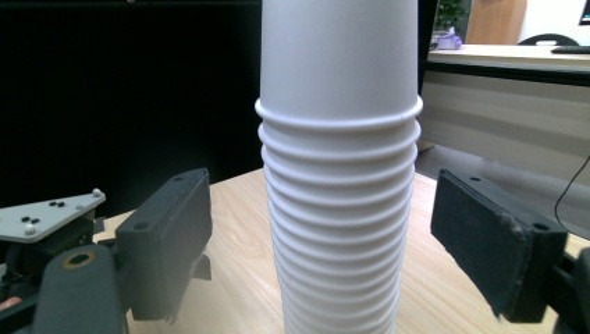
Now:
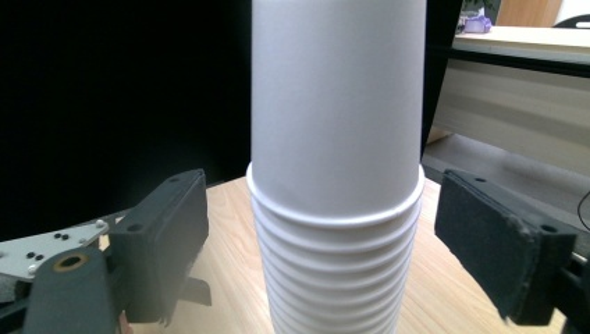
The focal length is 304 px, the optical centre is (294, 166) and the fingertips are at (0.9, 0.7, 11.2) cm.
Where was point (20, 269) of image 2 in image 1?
[15, 230]
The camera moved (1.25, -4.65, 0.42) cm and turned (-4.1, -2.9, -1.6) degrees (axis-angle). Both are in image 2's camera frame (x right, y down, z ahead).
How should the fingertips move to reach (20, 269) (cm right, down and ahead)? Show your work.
In image 1: (15, 230)
Lens distortion: small
Corrected for the turn = (15, 230) rotated by (4.1, 2.9, 1.6) degrees = (44, 198)
Disparity in y = 198 − 269 = -71 px
Pixels from centre = 198 − 166 = 32 px
Depth = (focal length × move down − pixels from centre × move ahead) ÷ disparity = (304 × (-4.65) − 32 × 0.42) ÷ (-71) = (-1413.6 − 13.44) ÷ (-71) = -1427.04 ÷ (-71) = 20.1 cm
Right of the camera ≈ -18.3 cm
Down from the camera ≈ 6.8 cm
From the fingertips = (right, down, depth) − fingertips = (-18.3, 6.8, 20.1) − (0.9, 0.7, 11.2) = (-19.2, 6.1, 8.9) cm
Would closing now pinch that exact spot? no
